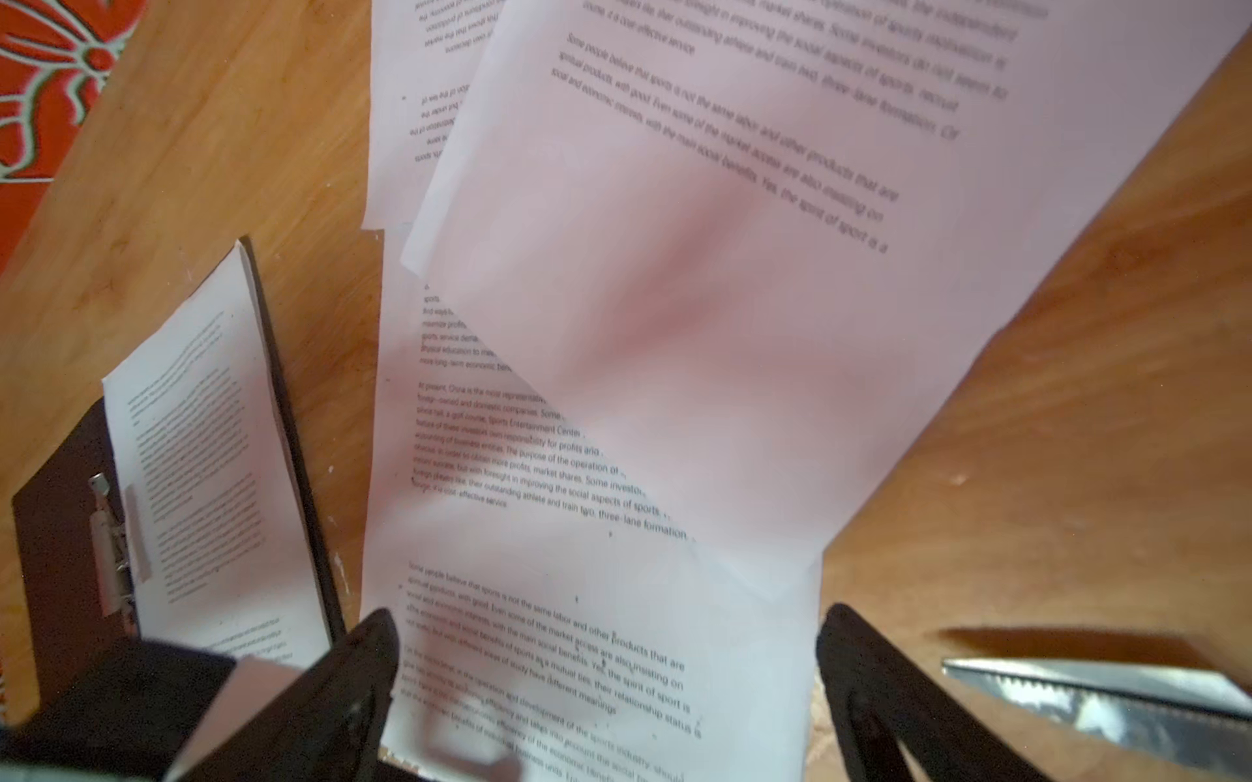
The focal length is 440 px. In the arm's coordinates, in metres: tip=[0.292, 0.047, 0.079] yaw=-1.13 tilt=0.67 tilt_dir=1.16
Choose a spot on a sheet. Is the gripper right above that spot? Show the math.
Sheet: pixel (750, 207)
Going straight down, the gripper lands at: (693, 535)
Error right in the image ≈ 0.019 m
Error up in the image ≈ 0.104 m
Image right, in the arm's axes = (cos(yaw), sin(yaw)) = (cos(-1.13), sin(-1.13)) = (0.427, -0.904)
Image up, in the arm's axes = (-sin(yaw), cos(yaw)) = (0.904, 0.427)
Move = error right · image right + error up · image up = 0.019 · (0.427, -0.904) + 0.104 · (0.904, 0.427) = (0.102, 0.027) m
Target = tip + move = (0.292, 0.047) + (0.102, 0.027) = (0.394, 0.074) m
Length of the move = √(0.102² + 0.027²) = 0.106 m
Lined up (within 0.02 m)? 0.106 ≥ 0.02, so no
